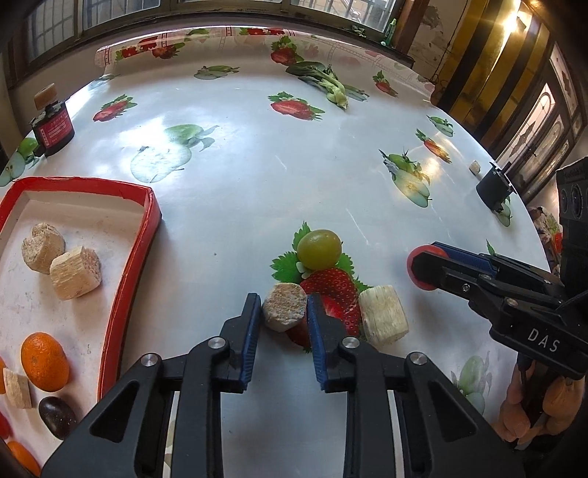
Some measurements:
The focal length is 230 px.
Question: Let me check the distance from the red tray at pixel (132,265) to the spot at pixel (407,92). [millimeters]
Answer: approx. 709 millimeters

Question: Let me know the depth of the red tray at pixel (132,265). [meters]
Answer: approx. 0.099 meters

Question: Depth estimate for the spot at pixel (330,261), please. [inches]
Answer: approx. 5.4 inches

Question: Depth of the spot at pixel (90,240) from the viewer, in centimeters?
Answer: approx. 12.2 centimeters

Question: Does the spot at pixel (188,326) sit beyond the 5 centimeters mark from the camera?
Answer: yes

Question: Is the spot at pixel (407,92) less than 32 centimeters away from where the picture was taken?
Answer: no

